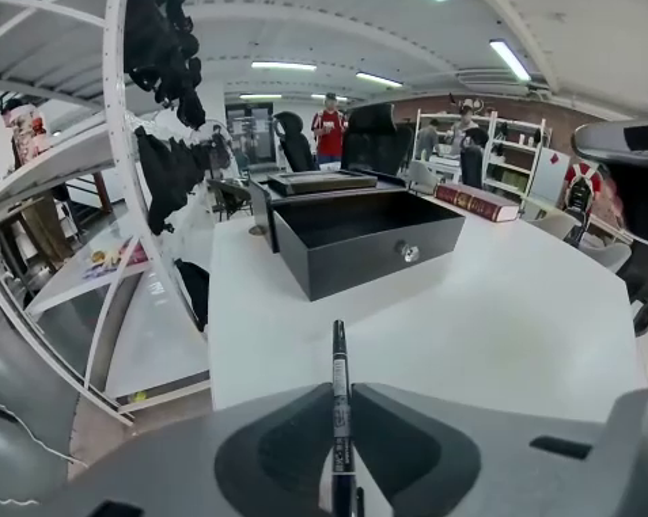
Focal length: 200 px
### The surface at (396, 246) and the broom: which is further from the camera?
I'd need a view that shows the broom, and this one doesn't.

### Please determine whether the surface at (345, 193) is closer to the camera than the surface at (444, 106). True or false?
True.

### Check whether the surface at (481, 139) lies at a greater depth than the pen. True or false?
True.

### Is the surface at (518, 278) nearer than 50 centimeters to the camera or not? True or false?
True.

### What's the camera depth reading for the box @ (362, 250)?
18.9 centimeters or so.

